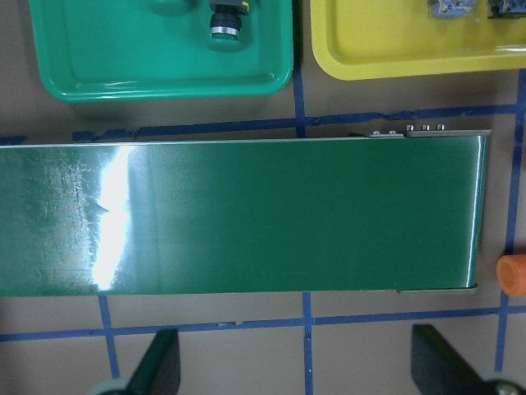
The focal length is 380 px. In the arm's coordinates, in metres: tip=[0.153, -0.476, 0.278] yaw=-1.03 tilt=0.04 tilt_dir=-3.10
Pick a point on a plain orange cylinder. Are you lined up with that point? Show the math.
Plain orange cylinder: pixel (510, 265)
Spot straight below the gripper: (281, 225)
Gap right in the image ~ 0.254 m
Gap up in the image ~ -0.061 m
Image right, in the arm's axes = (cos(yaw), sin(yaw)) = (cos(-1.03), sin(-1.03)) = (0.515, -0.857)
Image up, in the arm's axes = (-sin(yaw), cos(yaw)) = (0.857, 0.515)
Move = gap right * image right + gap up * image up = 0.254 * (0.515, -0.857) + (-0.061) * (0.857, 0.515) = (0.079, -0.249) m
New position = tip + move = (0.153, -0.476) + (0.079, -0.249) = (0.232, -0.725) m
Distance to move = sqrt(0.079**2 + (-0.249)**2) = 0.261 m
Lined up (within 0.02 m)? 0.261 >= 0.02, so no
